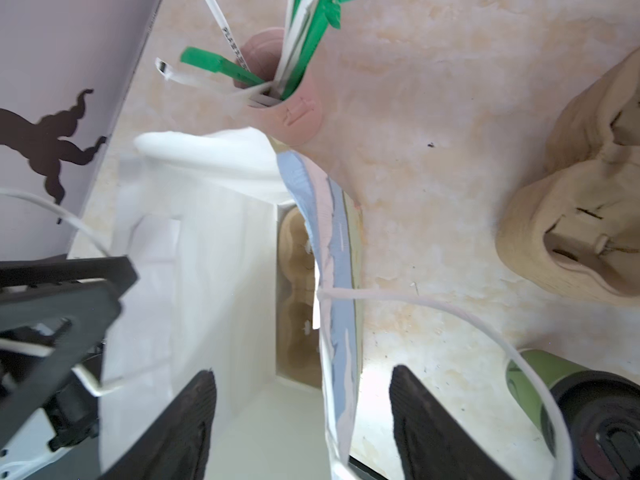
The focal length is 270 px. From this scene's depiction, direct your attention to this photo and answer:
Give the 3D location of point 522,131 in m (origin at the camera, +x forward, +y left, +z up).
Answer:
(0.363, -0.260, 0.132)

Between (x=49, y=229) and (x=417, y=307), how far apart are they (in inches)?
26.74

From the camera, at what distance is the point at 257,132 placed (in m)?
0.15

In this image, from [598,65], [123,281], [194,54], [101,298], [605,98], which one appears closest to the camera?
[101,298]

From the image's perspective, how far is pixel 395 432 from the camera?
0.10 meters

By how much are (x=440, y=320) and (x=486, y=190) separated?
0.563 feet

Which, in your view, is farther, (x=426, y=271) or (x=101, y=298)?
(x=426, y=271)

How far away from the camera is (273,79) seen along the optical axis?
35.8cm

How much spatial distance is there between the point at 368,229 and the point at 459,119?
185 mm

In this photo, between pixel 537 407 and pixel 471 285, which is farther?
pixel 471 285

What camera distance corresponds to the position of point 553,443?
252 mm

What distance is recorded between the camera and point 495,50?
0.37 meters

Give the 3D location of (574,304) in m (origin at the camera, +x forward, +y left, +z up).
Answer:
(0.349, -0.302, -0.071)

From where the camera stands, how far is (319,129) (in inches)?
15.95

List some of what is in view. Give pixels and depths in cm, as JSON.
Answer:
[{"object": "cup", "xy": [558, 370], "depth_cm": 27.8}]

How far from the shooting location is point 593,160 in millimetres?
251

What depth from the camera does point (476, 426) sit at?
0.36m

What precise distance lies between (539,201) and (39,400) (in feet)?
1.18
